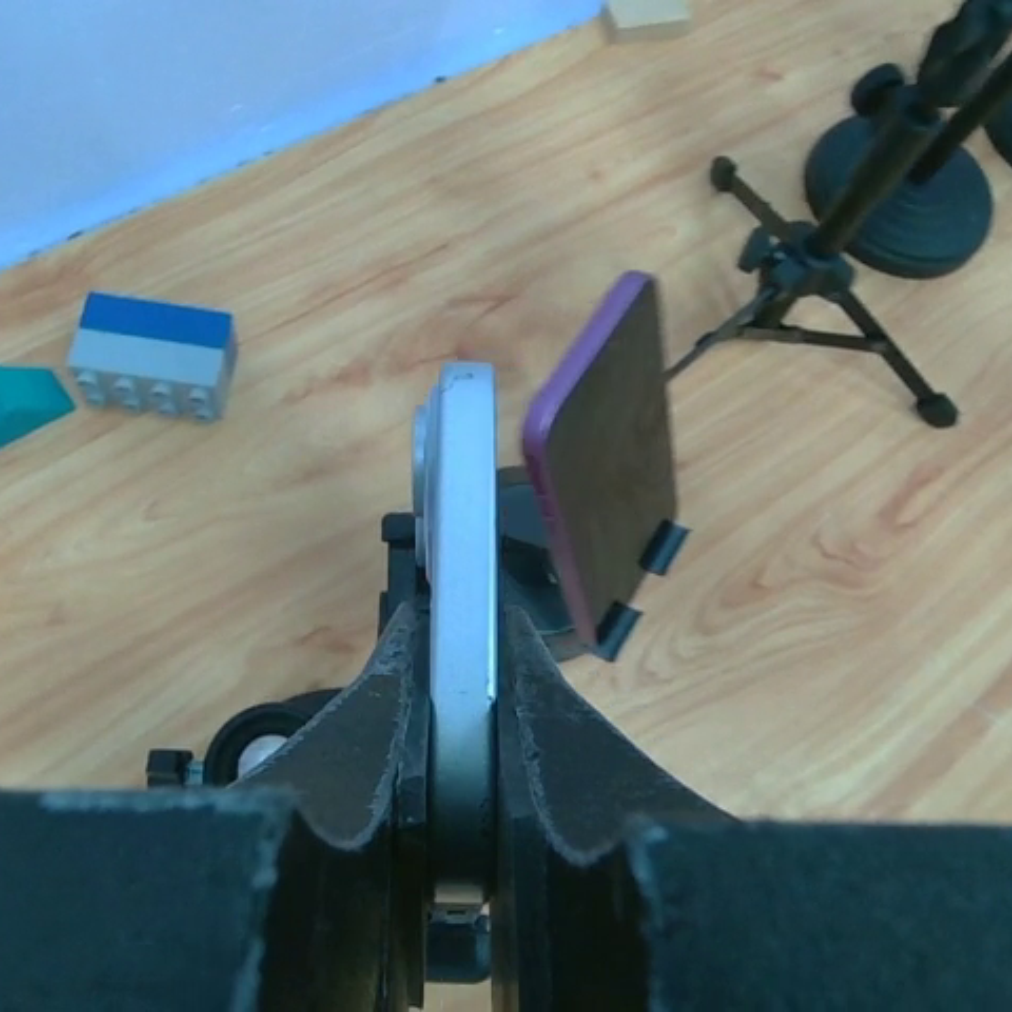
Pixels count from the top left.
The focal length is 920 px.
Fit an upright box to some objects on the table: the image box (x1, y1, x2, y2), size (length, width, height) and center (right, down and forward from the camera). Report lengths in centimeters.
blue and gray block: [67, 293, 238, 422], [6.9, 4.4, 3.2], [-15.5, -6.2, 40.7] cm
black stand: [666, 156, 959, 428], [16.2, 6.3, 7.2], [13.7, -8.1, 44.8] cm

